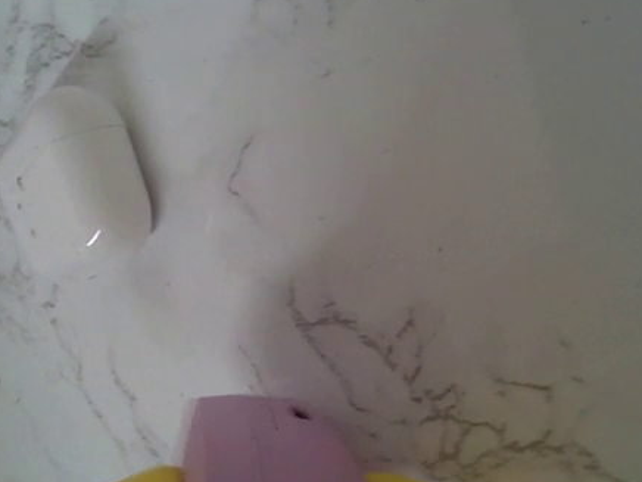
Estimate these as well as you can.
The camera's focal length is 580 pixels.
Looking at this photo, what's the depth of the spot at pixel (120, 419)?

19.2cm

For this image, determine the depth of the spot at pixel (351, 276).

10.1cm

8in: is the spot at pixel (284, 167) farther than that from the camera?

No

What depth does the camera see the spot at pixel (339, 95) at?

9.4cm

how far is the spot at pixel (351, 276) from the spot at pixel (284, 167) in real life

2.3cm

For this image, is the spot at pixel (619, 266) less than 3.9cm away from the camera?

No

